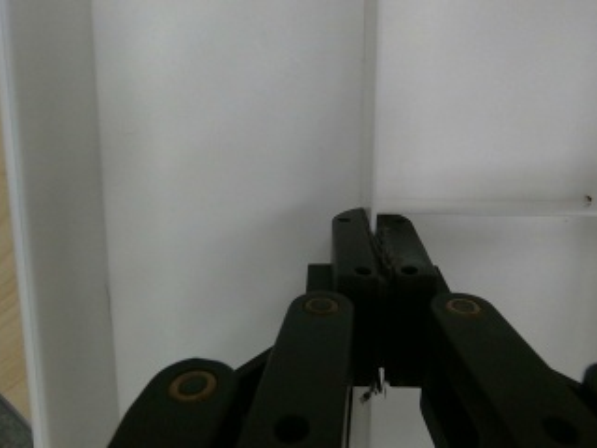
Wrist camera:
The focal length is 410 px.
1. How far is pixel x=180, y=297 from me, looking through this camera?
about 13cm
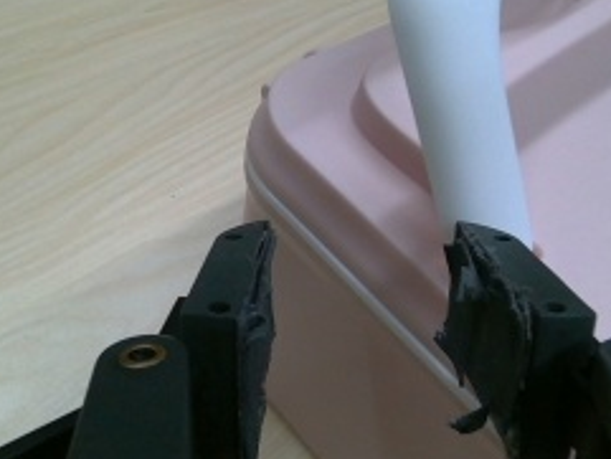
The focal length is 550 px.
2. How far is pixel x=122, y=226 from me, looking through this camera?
about 28cm
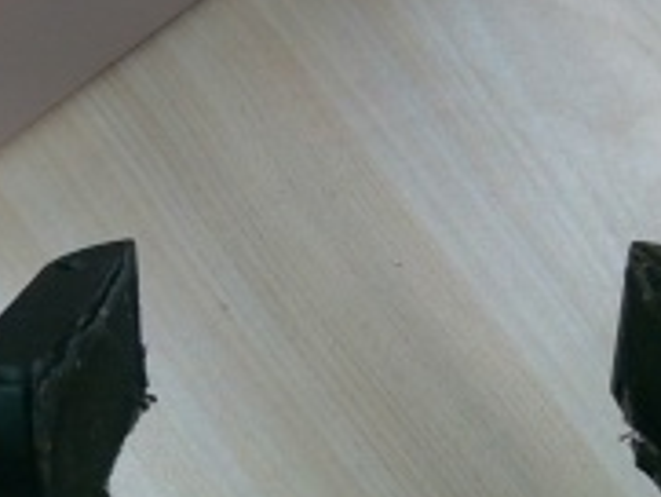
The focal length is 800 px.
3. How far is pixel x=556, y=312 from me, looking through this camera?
about 20cm
